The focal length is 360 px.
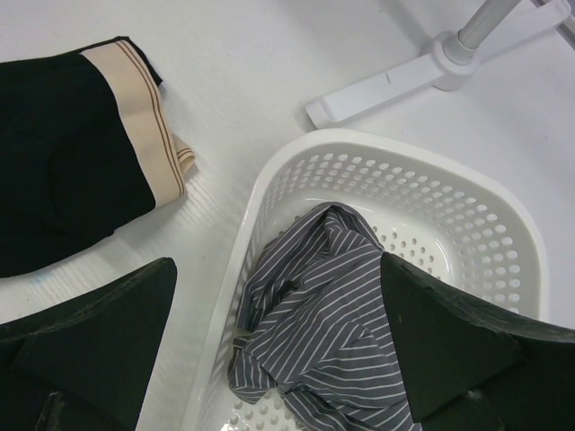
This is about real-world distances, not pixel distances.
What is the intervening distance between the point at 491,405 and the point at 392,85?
1.122 ft

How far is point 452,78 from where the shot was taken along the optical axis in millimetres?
378

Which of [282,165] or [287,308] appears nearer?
[282,165]

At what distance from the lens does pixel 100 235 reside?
27.0 centimetres

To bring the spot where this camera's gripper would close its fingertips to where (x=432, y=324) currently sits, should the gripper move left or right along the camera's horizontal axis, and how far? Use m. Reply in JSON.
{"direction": "right", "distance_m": 0.043}

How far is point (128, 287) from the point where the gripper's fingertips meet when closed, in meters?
0.061

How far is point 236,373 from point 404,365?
0.179m

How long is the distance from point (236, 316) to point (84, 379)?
197mm

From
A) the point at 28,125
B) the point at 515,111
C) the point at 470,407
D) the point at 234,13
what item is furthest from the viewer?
the point at 515,111

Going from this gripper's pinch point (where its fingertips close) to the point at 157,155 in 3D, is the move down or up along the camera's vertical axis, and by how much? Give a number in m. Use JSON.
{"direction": "up", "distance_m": 0.067}

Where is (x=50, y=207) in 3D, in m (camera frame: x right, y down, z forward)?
(-0.157, -0.007, 0.232)

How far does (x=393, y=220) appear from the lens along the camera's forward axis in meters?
0.344

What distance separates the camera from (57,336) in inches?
2.90

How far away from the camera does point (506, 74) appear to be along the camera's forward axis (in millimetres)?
418

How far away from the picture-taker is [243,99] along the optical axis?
339 mm

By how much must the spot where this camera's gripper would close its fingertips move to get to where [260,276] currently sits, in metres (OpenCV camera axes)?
(-0.018, 0.027, 0.134)

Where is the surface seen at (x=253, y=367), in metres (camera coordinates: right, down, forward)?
(-0.027, 0.112, 0.266)

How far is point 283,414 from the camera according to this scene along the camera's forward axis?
28.9cm

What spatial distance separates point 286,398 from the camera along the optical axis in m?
0.262

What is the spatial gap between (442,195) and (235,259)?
0.611ft

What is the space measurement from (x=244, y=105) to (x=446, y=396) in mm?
304

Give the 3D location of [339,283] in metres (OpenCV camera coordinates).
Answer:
(0.036, 0.047, 0.257)

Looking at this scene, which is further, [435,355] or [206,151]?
[206,151]

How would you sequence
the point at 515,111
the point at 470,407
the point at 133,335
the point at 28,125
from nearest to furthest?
the point at 470,407 → the point at 133,335 → the point at 28,125 → the point at 515,111

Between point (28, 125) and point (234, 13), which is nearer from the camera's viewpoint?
point (28, 125)

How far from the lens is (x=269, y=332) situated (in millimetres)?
265

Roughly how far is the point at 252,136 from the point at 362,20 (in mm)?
190
